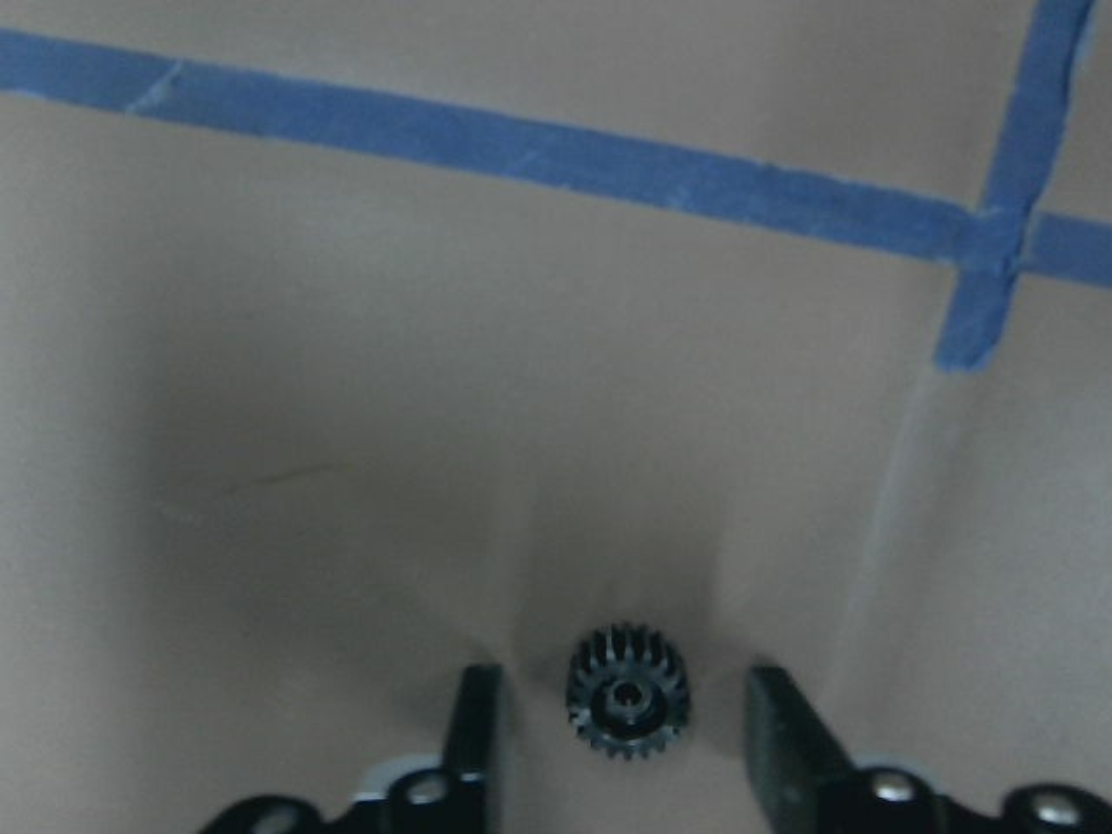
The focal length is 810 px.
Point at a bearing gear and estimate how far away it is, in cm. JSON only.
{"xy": [628, 678], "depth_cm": 14.5}
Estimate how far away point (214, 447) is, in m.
0.145
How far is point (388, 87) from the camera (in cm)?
13.1
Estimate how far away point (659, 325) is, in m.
0.137
